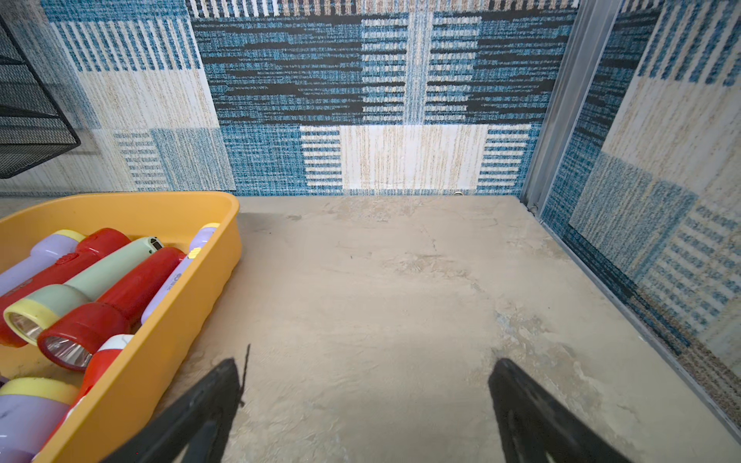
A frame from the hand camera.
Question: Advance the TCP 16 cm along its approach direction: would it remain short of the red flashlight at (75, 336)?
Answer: Nope

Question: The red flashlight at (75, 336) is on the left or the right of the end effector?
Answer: Left

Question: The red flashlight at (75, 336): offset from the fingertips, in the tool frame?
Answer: Left 22.1 cm, down 6.8 cm and forward 7.8 cm

